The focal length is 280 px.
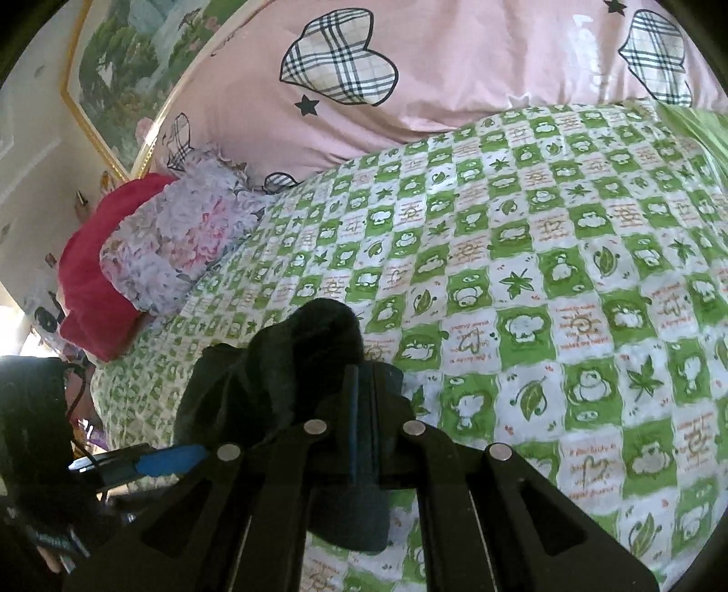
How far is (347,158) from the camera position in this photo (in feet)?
1.509

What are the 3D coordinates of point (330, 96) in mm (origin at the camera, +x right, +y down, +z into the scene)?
(-49, -324, 357)

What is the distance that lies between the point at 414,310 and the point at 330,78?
36.8 centimetres

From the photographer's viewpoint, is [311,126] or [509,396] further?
[311,126]

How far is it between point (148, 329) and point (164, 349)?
205mm

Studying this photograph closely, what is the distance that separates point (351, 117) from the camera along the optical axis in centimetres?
39.3

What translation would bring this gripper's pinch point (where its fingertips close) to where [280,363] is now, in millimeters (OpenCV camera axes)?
(-40, -6, 1)

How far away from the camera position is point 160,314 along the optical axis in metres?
0.570

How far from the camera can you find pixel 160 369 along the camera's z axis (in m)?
0.439

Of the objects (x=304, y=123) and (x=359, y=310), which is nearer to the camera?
(x=359, y=310)

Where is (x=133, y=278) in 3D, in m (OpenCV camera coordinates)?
(-0.550, -0.053, 0.513)

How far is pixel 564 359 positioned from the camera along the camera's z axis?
0.452 ft

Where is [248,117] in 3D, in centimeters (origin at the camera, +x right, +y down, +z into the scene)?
(-22.1, -35.9, 43.1)

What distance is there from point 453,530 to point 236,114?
63.2 cm

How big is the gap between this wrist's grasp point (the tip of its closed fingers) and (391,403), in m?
0.038

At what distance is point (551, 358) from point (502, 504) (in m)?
0.133

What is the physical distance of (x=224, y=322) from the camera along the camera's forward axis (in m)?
0.410

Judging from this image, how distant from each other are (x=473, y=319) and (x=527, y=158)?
0.765 feet

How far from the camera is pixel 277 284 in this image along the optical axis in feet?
1.258

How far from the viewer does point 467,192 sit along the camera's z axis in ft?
0.973

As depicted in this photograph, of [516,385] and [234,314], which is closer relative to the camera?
[516,385]

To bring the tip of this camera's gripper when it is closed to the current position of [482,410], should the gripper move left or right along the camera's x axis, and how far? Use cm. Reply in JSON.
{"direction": "right", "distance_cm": 7.3}

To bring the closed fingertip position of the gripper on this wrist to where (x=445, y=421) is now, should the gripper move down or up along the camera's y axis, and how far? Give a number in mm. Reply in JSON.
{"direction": "down", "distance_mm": 40}

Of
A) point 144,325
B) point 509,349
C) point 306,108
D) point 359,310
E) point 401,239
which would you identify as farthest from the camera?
point 144,325

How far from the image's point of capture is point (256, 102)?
40.1 centimetres

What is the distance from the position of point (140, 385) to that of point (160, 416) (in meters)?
0.173

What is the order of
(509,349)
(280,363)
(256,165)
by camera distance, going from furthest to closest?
(256,165) > (509,349) > (280,363)
